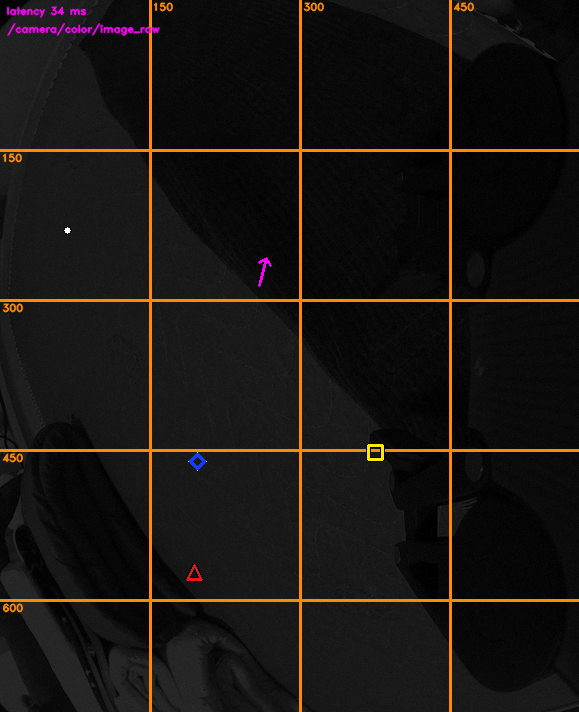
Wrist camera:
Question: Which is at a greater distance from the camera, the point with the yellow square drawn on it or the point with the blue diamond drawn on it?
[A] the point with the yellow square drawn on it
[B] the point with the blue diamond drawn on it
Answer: B

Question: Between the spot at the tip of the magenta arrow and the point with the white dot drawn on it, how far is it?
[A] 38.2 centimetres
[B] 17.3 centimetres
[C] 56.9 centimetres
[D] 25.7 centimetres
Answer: C

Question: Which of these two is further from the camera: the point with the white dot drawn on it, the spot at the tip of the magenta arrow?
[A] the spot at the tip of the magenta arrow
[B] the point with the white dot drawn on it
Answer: B

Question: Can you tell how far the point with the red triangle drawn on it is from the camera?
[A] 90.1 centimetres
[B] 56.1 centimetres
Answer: B

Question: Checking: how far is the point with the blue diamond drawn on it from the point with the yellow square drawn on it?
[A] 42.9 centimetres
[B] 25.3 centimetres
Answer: B

